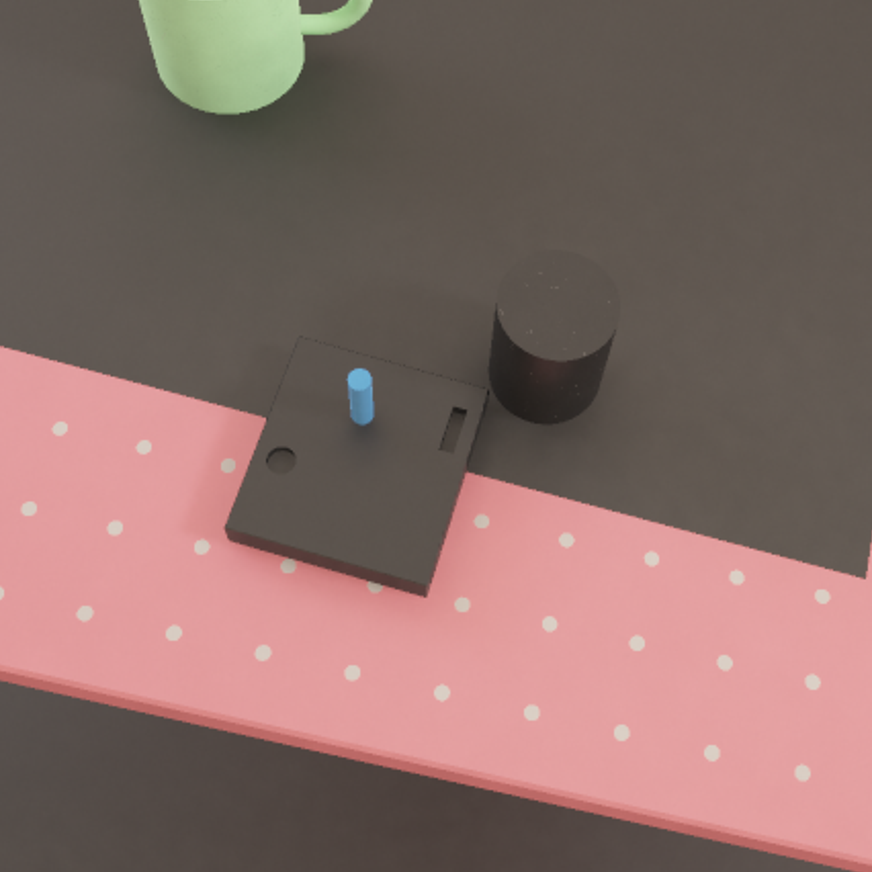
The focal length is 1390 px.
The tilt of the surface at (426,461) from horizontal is 0 degrees.
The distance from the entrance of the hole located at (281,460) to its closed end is 0.5 centimetres.
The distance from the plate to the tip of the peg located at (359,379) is 3.7 centimetres.
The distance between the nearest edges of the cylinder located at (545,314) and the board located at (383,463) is 0.5 centimetres.
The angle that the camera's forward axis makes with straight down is 22 degrees.
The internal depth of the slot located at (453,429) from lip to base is 0.6 centimetres.
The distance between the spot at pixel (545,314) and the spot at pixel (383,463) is 9.7 centimetres.
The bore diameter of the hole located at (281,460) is 1.3 centimetres.
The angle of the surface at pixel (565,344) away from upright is 90 degrees.
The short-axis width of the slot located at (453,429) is 0.7 centimetres.
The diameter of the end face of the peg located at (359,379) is 1.0 centimetres.
